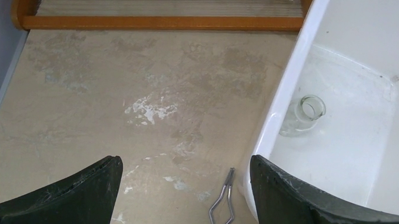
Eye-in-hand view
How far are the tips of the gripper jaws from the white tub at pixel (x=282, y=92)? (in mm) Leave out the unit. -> 110
